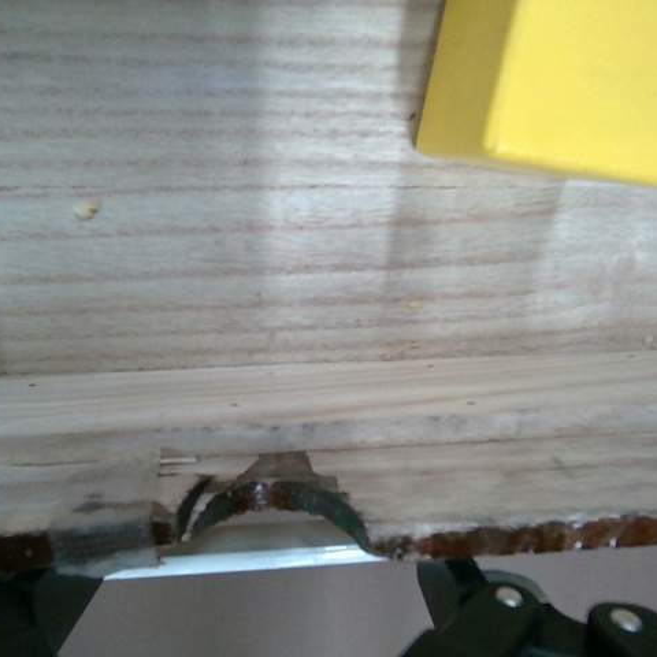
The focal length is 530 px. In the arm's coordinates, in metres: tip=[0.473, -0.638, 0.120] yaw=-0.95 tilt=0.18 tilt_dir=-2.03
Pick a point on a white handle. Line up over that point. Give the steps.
White handle: at (249, 556)
Where the gripper would land: (260, 492)
Offset right in the picture ≈ -0.003 m
Offset up in the picture ≈ 0.016 m (as if seen from straight overhead; perspective puts the point's pixel below the landing spot)
Picture right, in the arm's axes = (cos(yaw), sin(yaw)) = (cos(-0.95), sin(-0.95)) = (0.582, -0.813)
Picture up, in the arm's axes = (-sin(yaw), cos(yaw)) = (0.813, 0.582)
Move = offset right × picture right + offset up × picture up = -0.003 × (0.582, -0.813) + 0.016 × (0.813, 0.582) = (0.011, 0.012) m
New position = tip + move = (0.473, -0.638) + (0.011, 0.012) = (0.484, -0.626) m
Distance to move = √(0.011² + 0.012²) = 0.016 m
Lined up to begin with (within 0.02 m)? 0.016 < 0.02, so yes
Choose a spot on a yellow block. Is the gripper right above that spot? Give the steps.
Yellow block: at (579, 84)
Where the gripper would land: (260, 492)
Offset right in the picture ≈ 0.070 m
Offset up in the picture ≈ 0.123 m
Picture right, in the arm's axes = (cos(yaw), sin(yaw)) = (cos(-0.95), sin(-0.95)) = (0.582, -0.813)
Picture up, in the arm's axes = (-sin(yaw), cos(yaw)) = (0.813, 0.582)
Move = offset right × picture right + offset up × picture up = 0.070 × (0.582, -0.813) + 0.123 × (0.813, 0.582) = (0.141, 0.015) m
New position = tip + move = (0.473, -0.638) + (0.141, 0.015) = (0.614, -0.623) m
Distance to move = √(0.141² + 0.015²) = 0.142 m
Lined up (within 0.02 m)? 0.142 ≥ 0.02, so no
